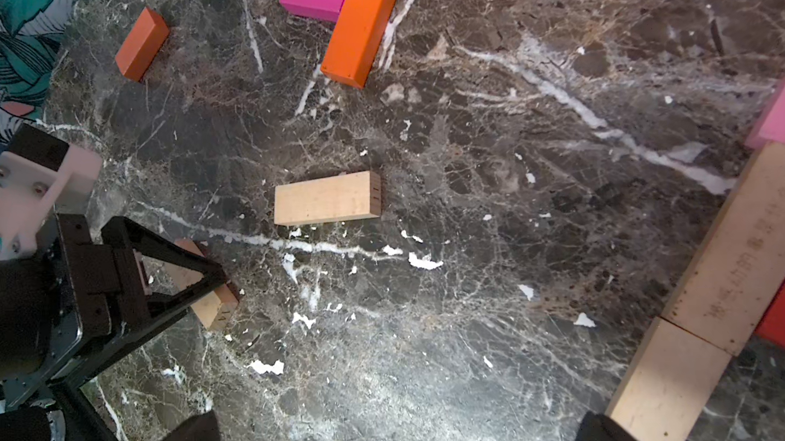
1. Judging by the image, how wide do you think the loose tan block located at (327, 199) is?
a: 2.7cm
b: 11.7cm
c: 24.4cm
d: 5.6cm
a
2. Compare the half-covered tan block located at (216, 312) with the marble table located at (441, 397): which one is closer to the camera?
a: the half-covered tan block
b: the marble table
b
3. From the camera, how far is the bright orange block located at (359, 29)?
a: 33.2cm
b: 23.5cm
c: 46.9cm
b
4. Give me the range from the camera to the printed tan block located at (755, 250).
a: 13.9cm
b: 64.6cm
c: 139.1cm
d: 30.0cm
a
5. How far away from the viewer does the darker orange block located at (141, 44) sit?
a: 35.1cm
b: 3.6cm
c: 16.4cm
d: 7.6cm
a
